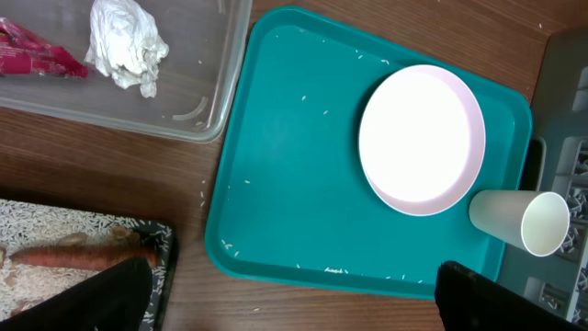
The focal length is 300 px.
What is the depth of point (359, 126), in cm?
36.4
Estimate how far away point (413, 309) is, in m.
0.411
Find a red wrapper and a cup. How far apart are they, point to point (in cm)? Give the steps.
Red wrapper: at (29, 56), depth: about 24.8 cm
Cup: at (524, 216), depth: about 33.5 cm
Offset across the image: about 50.5 cm
Depth offset = 33.5 - 24.8 = 8.7 cm
Straight-line distance = sqrt(offset across the image^2 + depth offset^2) = sqrt(50.5^2 + 8.7^2) = 51.2 cm
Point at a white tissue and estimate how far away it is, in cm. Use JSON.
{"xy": [127, 51], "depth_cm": 25.7}
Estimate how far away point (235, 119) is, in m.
0.318
